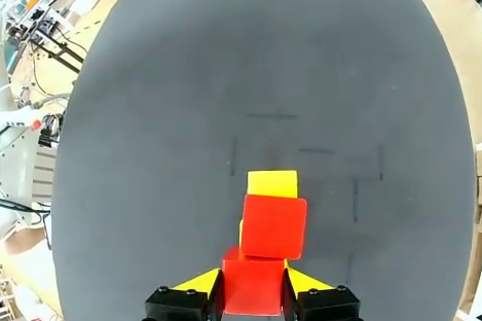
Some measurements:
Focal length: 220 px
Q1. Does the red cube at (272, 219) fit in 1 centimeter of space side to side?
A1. Nope.

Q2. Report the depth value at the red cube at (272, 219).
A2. 10.0 centimeters.

